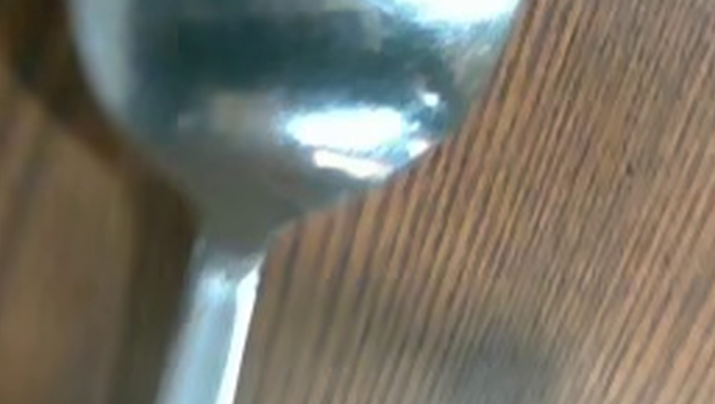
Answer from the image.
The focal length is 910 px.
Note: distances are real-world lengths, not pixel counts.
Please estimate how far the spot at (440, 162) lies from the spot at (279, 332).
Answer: 3.1 centimetres.
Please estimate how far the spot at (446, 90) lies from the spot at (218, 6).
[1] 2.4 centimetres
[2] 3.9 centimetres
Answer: [1]
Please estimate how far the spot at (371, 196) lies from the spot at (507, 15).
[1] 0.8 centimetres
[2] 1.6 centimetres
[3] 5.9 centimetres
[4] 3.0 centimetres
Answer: [4]
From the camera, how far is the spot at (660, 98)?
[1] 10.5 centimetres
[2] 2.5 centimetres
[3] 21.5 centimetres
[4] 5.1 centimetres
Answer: [1]
